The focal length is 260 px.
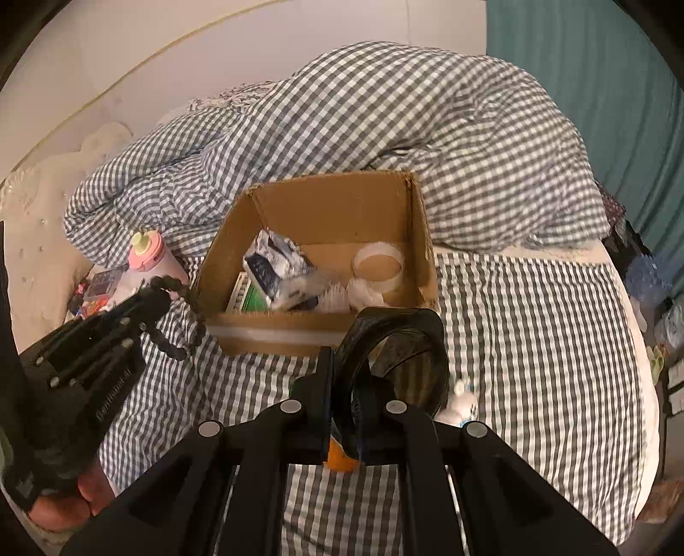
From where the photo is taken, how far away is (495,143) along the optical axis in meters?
0.292

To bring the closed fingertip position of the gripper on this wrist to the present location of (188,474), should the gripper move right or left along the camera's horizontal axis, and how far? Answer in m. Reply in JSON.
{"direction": "left", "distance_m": 0.040}

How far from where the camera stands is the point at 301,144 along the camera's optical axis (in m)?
0.340

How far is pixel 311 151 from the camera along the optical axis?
0.346 metres

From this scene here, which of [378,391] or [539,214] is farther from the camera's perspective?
[539,214]

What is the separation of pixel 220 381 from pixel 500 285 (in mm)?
440

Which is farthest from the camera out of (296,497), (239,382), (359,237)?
(359,237)

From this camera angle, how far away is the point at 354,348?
0.326 feet

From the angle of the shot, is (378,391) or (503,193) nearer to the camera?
(378,391)

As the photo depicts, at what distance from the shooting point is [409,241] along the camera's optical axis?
0.395 meters

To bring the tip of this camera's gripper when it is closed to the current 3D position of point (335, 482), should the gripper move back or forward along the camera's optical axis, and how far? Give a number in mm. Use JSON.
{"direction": "forward", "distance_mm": 110}

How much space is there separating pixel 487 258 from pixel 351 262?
9.23 inches

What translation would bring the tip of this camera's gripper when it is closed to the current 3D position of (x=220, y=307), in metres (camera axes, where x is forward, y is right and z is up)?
(0.181, -0.159, 0.005)

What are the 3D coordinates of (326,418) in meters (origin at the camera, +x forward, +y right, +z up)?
(0.073, -0.005, -0.042)

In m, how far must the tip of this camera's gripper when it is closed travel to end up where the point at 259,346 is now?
0.210

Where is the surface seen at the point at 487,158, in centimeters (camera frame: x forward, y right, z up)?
(30.0, 20.6, 17.8)

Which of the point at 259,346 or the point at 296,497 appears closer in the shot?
the point at 296,497

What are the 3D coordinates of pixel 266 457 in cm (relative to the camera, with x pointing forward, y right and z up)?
(5.4, -1.9, -4.5)

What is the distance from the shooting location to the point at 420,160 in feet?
1.054

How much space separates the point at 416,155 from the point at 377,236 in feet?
0.463

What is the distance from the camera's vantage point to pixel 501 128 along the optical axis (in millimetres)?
289

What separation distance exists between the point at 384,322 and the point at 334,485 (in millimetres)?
259

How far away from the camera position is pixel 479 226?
363 millimetres

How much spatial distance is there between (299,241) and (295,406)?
0.392 meters

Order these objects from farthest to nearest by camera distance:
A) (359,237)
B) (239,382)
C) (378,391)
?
(359,237) → (239,382) → (378,391)

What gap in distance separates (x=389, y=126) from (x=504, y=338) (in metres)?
0.343

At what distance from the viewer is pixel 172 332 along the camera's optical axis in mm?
339
